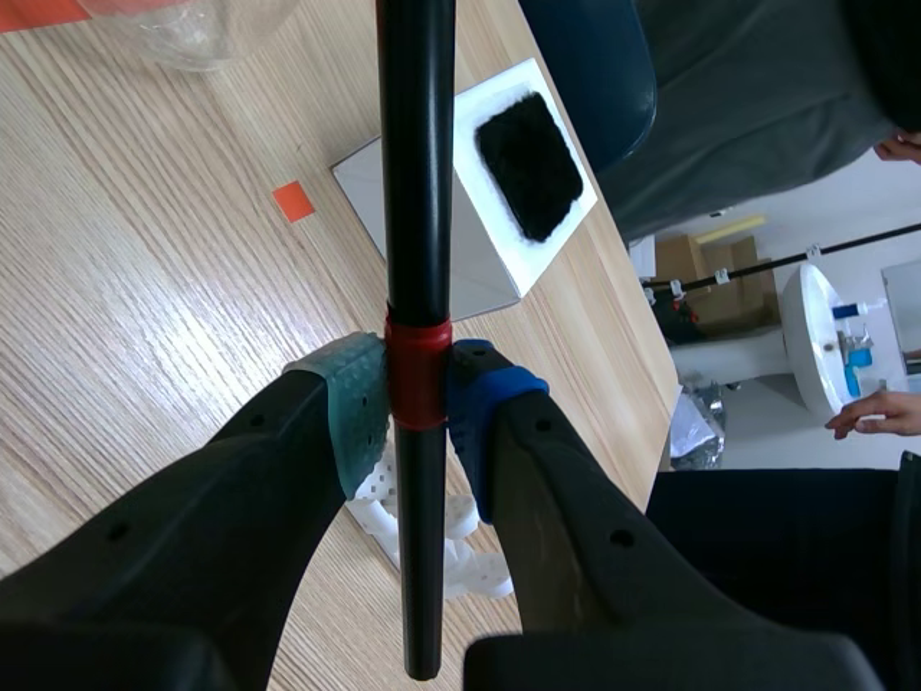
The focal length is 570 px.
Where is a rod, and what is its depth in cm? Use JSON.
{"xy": [419, 189], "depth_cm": 9.7}
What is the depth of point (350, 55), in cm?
35.9
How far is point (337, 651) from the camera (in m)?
0.28
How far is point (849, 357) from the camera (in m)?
2.29
